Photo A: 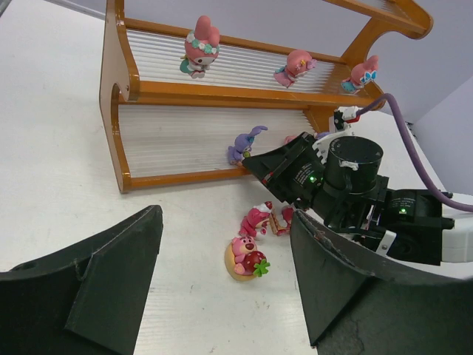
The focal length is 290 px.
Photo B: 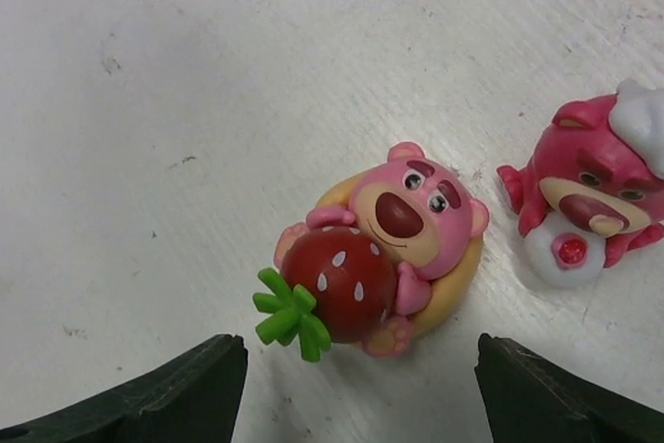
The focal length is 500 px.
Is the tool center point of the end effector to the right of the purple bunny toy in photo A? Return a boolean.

False

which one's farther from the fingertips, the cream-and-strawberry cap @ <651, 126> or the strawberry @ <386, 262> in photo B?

The cream-and-strawberry cap.

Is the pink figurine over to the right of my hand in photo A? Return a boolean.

False

